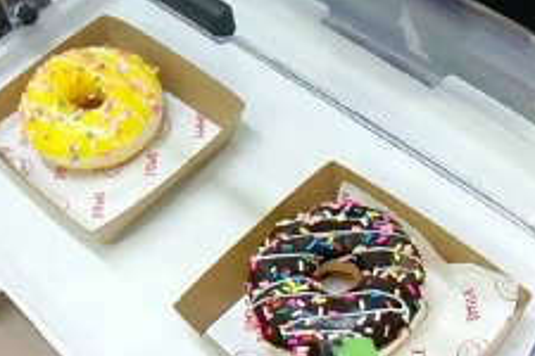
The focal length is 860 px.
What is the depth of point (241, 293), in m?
0.45
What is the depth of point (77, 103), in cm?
56.4
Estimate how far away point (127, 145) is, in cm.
53.4
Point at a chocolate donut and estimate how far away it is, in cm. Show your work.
Position in the image: (350, 240)
Edge pixels: (247, 294), (420, 265)
Span in pixels = √((420 − 247)² + (294 − 265)²) = 175 px
Actual span ≈ 9.2 cm
Depth = focal length × actual span ÷ span in pixels = 860 × 9.2 ÷ 175 = 45.2 cm
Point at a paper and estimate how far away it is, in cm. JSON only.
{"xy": [91, 198], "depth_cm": 53.1}
